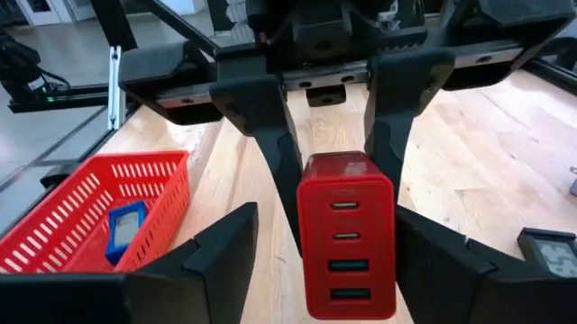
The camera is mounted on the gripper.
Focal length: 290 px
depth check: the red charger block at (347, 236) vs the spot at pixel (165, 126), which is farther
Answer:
spot at pixel (165, 126)
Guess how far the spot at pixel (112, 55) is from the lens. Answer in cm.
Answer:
50.6
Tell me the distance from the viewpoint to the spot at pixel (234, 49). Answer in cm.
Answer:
12.1
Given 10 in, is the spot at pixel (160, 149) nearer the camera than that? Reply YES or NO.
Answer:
NO.
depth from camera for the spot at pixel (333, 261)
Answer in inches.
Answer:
3.5
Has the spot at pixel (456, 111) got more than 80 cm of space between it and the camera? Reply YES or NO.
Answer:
NO.
